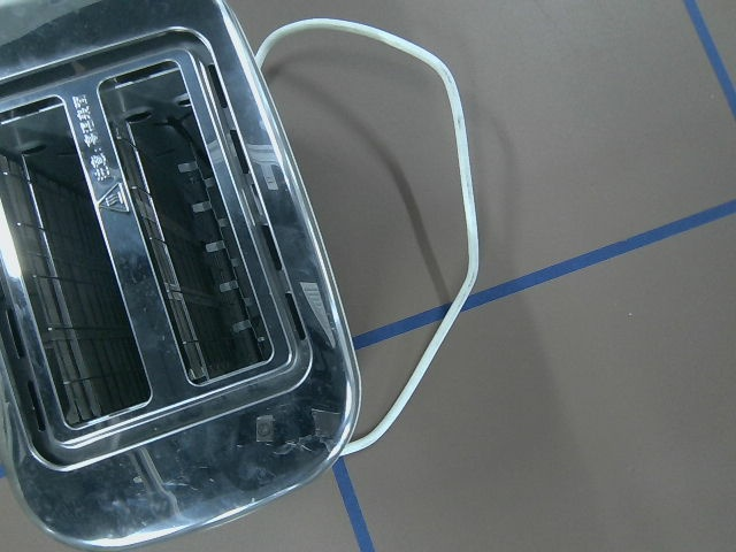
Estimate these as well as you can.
Depth of point (734, 162) from the viewer? Roughly is fine. approx. 43cm
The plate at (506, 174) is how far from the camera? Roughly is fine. not found
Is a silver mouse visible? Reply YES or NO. NO
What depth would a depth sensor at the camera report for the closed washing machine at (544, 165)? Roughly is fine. closed washing machine not found
Quick one: depth of point (667, 299)? Roughly is fine. approx. 42cm
